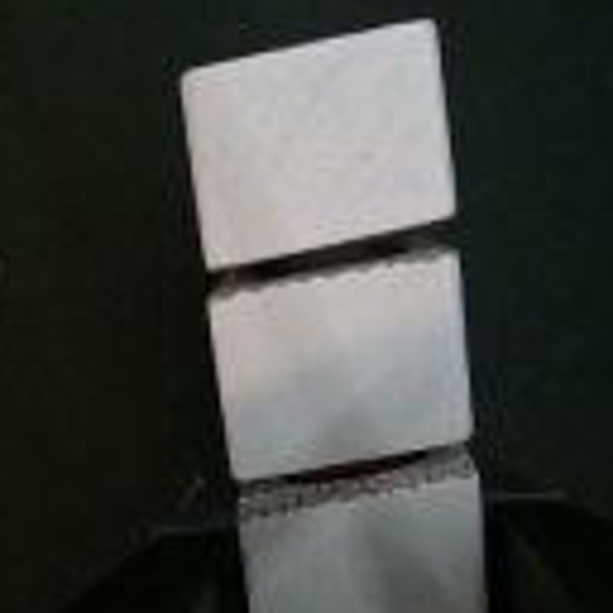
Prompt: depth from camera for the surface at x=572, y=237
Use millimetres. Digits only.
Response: 194

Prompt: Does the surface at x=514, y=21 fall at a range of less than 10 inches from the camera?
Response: Yes.

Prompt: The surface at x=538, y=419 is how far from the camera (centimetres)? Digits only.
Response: 19.5

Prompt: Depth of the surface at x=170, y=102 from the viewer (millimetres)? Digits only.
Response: 185

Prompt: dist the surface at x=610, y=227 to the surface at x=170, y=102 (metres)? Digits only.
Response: 0.114

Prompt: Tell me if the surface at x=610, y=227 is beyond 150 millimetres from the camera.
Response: Yes.

